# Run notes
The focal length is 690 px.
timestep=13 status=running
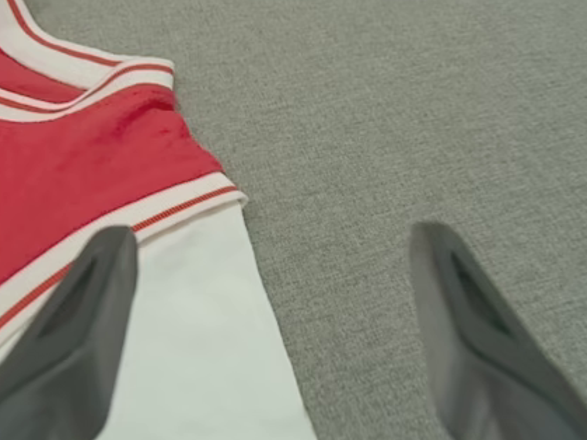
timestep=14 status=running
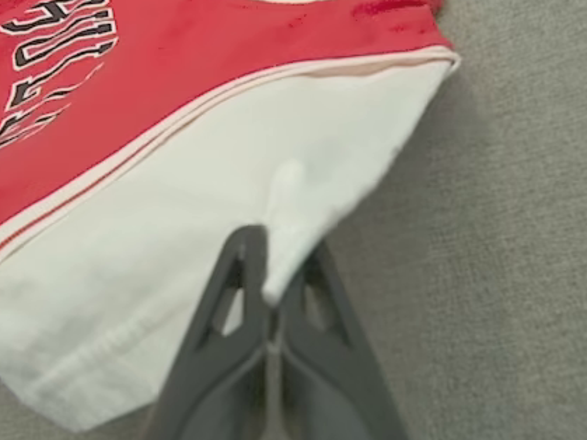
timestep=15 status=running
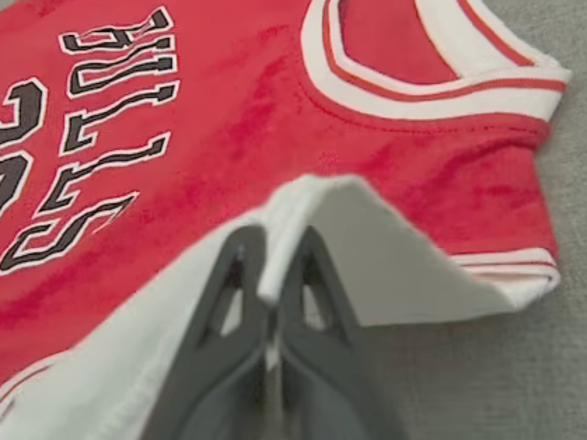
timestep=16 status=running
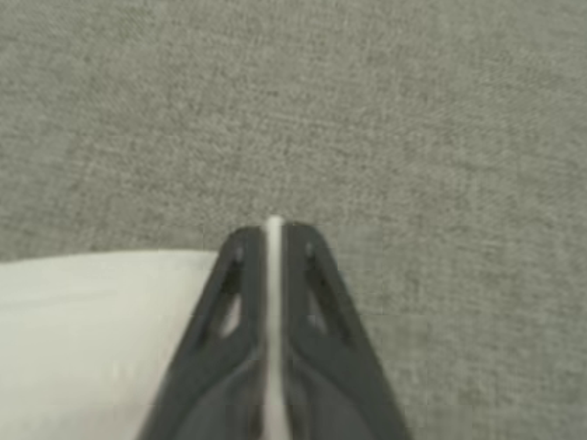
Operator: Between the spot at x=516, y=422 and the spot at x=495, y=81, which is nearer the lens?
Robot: spot at x=516, y=422
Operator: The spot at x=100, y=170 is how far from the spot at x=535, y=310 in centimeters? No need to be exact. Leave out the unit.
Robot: 7
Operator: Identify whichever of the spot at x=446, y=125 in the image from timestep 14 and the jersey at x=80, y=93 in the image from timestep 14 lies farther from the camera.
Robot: jersey at x=80, y=93 in the image from timestep 14
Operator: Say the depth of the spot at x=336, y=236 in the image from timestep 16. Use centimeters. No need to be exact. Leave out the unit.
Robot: 11
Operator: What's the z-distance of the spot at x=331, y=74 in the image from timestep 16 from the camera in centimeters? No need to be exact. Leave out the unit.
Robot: 13
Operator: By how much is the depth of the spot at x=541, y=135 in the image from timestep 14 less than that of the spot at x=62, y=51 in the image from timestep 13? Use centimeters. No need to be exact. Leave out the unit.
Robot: 10
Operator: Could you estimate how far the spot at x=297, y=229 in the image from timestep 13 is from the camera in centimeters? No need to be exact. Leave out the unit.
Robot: 23
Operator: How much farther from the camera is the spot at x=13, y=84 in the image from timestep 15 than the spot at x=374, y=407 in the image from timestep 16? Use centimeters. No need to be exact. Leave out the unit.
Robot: 28
